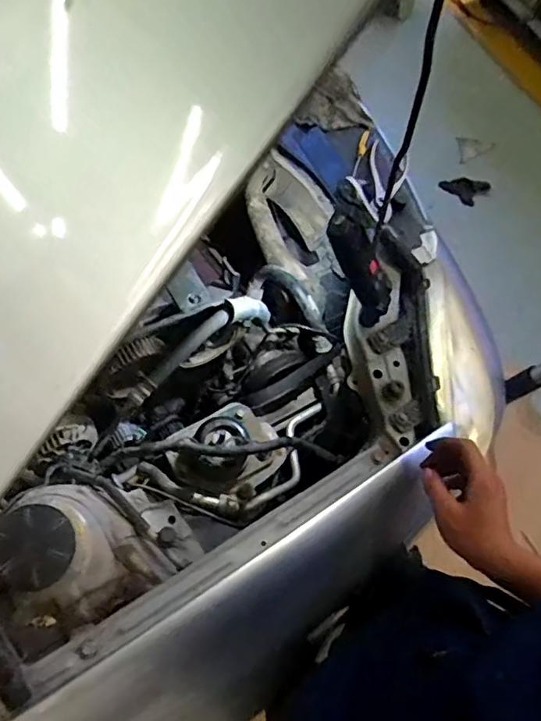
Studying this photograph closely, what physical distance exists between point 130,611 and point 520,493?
134.6 centimetres

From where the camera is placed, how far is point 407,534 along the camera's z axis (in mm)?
692

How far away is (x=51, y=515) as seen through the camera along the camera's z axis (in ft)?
1.812

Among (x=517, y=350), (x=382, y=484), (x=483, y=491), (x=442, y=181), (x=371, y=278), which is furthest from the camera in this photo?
(x=517, y=350)

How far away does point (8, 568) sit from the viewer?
53.2 cm

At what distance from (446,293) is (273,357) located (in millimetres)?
313

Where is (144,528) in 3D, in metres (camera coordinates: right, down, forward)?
(-0.152, 0.204, 0.647)

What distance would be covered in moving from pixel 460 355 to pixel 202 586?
1.576 ft

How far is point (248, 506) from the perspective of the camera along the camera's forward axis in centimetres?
84.2

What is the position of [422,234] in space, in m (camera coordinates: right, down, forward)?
(0.236, -0.193, 0.928)

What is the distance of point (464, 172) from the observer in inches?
72.36

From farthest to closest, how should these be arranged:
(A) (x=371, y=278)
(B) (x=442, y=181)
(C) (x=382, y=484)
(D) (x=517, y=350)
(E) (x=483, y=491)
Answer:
(D) (x=517, y=350)
(B) (x=442, y=181)
(A) (x=371, y=278)
(C) (x=382, y=484)
(E) (x=483, y=491)

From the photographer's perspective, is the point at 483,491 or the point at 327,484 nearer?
the point at 483,491

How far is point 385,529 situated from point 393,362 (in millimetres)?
234

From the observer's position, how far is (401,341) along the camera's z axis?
80.7 centimetres

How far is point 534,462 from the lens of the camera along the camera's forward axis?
159.8 cm

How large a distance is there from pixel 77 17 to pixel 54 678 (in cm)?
94.8

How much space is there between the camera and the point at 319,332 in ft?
3.075

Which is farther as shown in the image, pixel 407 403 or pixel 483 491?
pixel 407 403

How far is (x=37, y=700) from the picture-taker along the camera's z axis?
49.2 cm

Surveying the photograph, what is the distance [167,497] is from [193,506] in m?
0.044

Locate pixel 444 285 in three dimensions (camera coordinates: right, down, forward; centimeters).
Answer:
(25.8, -10.8, 88.1)

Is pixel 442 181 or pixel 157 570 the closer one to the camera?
pixel 157 570
